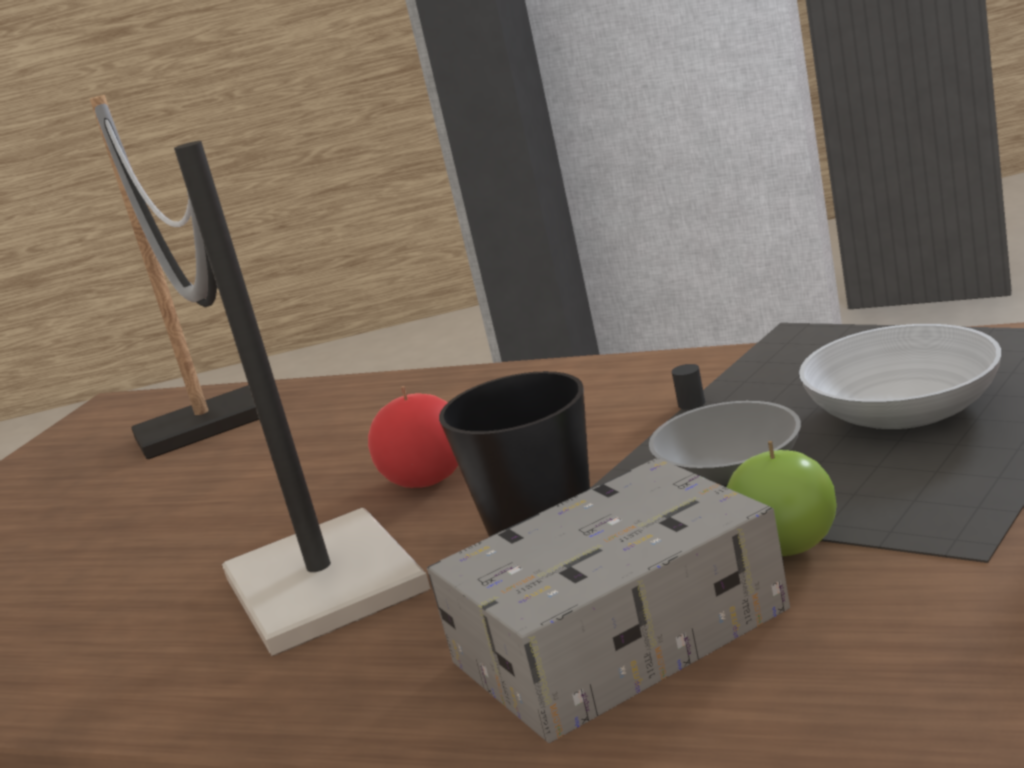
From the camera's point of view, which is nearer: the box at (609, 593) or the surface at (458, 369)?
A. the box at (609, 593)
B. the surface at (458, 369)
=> A
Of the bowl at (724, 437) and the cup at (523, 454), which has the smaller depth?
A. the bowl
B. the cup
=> B
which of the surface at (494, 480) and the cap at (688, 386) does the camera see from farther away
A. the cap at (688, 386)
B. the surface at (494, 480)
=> A
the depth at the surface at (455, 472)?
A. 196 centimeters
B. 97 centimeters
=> B
